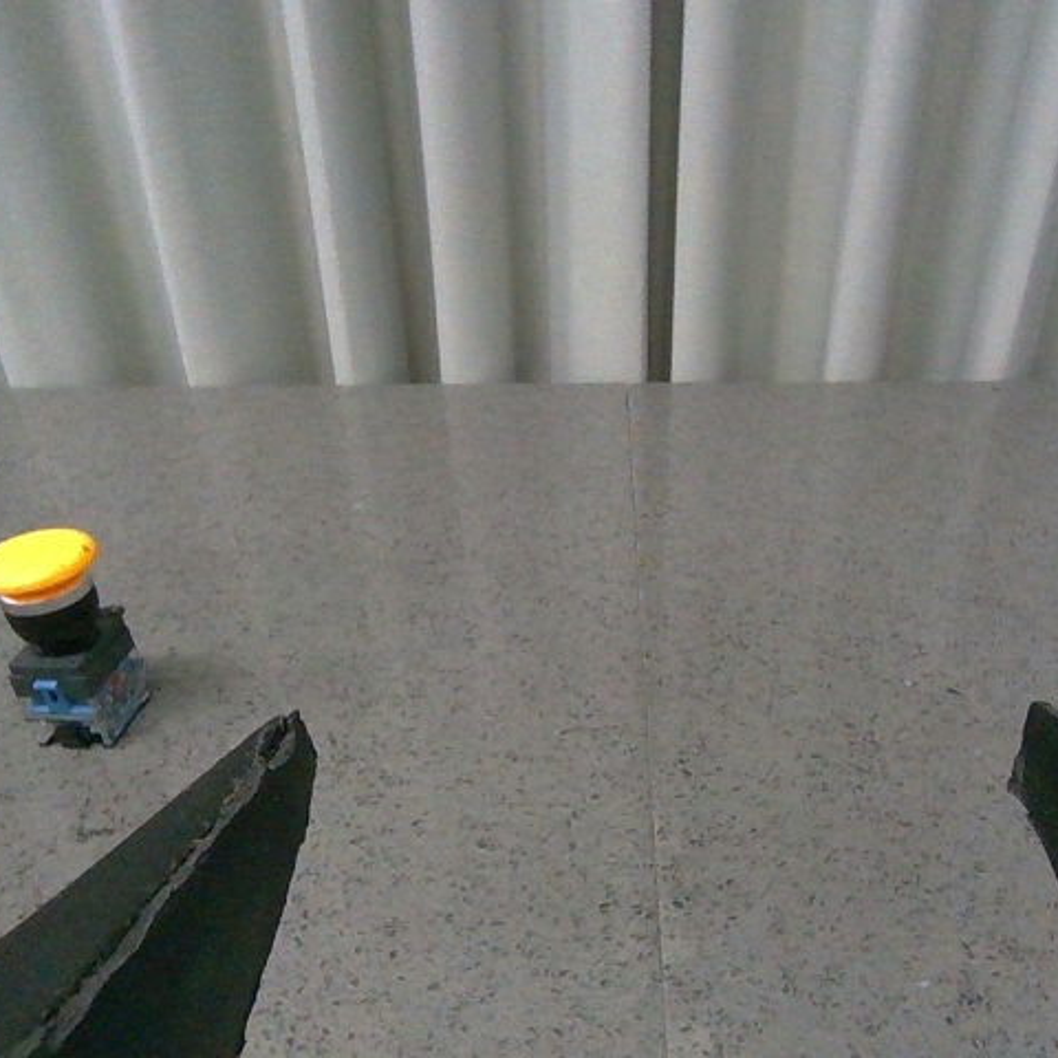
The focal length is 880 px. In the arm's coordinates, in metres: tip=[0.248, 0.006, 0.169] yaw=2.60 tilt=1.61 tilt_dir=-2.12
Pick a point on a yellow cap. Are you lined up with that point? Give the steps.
Yellow cap: pixel (42, 563)
Where the gripper would land, going straight down: below the picture
Offset right in the picture ≈ -0.190 m
Offset up in the picture ≈ 0.180 m
Picture right, in the arm's axes = (cos(yaw), sin(yaw)) = (cos(2.60), sin(2.60)) = (-0.857, 0.516)
Picture up, in the arm's axes = (-sin(yaw), cos(yaw)) = (-0.516, -0.857)
Move = offset right × picture right + offset up × picture up = -0.190 × (-0.857, 0.516) + 0.180 × (-0.516, -0.857) = (0.070, -0.252) m
New position = tip + move = (0.248, 0.006) + (0.070, -0.252) = (0.318, -0.246) m
Length of the move = √(0.070² + (-0.252)²) = 0.262 m
Lined up (within 0.02 m)? 0.262 ≥ 0.02, so no
